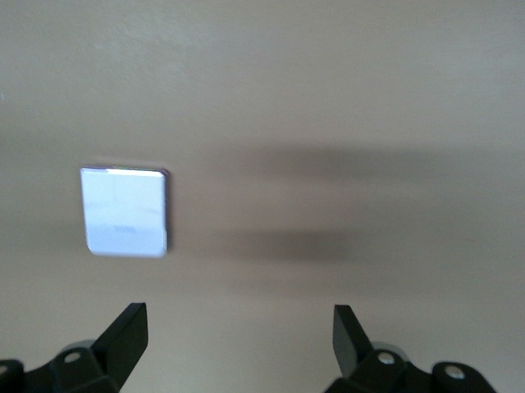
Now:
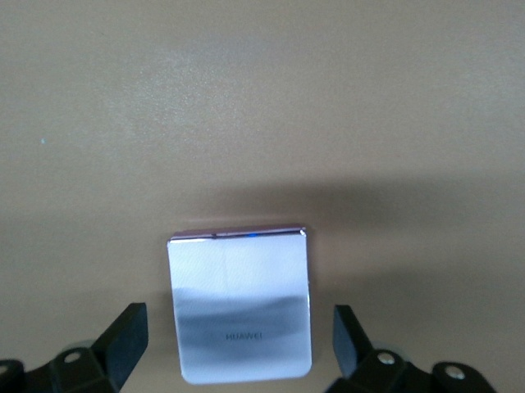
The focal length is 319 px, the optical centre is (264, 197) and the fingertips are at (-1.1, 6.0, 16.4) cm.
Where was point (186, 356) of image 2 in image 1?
[93, 240]
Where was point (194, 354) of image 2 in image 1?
[99, 239]
